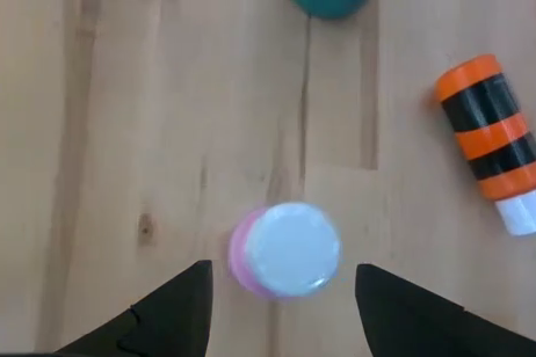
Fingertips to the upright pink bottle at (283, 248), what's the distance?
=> Something like 1.1 centimeters.
